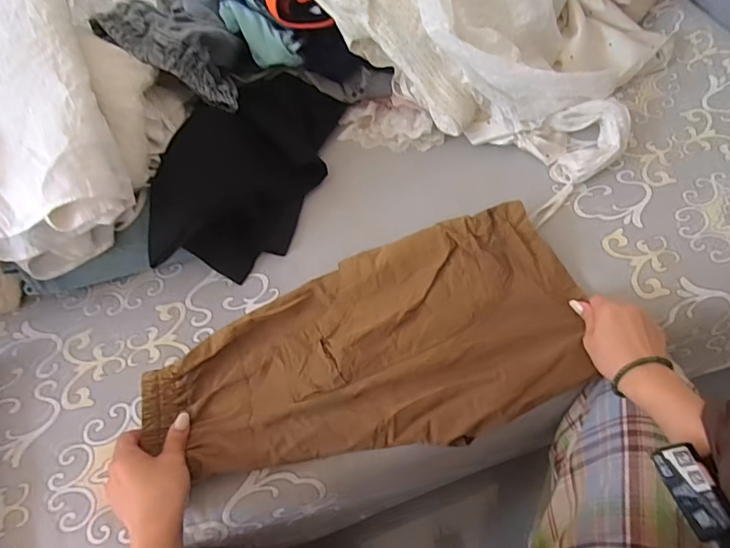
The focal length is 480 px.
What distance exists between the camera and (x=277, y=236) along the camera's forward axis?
67.3 centimetres

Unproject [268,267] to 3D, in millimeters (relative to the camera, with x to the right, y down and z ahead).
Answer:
(-129, -8, 668)

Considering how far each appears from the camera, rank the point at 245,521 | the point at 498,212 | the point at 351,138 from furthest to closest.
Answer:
1. the point at 351,138
2. the point at 498,212
3. the point at 245,521

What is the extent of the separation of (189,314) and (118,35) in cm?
40.2

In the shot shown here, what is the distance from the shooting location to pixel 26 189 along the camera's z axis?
53.2 cm

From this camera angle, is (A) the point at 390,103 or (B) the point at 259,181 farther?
(A) the point at 390,103

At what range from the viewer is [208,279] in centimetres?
67.4

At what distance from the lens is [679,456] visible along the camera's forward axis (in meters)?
0.374

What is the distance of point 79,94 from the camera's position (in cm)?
54.4

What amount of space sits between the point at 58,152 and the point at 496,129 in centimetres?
54.1

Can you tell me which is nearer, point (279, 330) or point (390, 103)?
point (279, 330)

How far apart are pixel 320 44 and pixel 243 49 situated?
128mm

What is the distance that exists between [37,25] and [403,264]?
50.5 cm

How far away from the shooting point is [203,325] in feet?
2.092

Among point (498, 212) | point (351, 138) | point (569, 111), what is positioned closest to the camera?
point (498, 212)

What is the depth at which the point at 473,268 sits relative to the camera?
58.1 centimetres

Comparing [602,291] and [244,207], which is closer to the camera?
[602,291]

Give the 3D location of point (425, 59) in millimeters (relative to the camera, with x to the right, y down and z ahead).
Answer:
(85, -298, 657)

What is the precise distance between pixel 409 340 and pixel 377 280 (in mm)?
90

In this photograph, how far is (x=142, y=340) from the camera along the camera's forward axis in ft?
2.087

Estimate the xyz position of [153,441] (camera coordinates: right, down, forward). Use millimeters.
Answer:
(-226, 180, 537)

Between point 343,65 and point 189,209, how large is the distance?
33.6 centimetres

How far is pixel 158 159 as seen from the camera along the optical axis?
65.0 centimetres
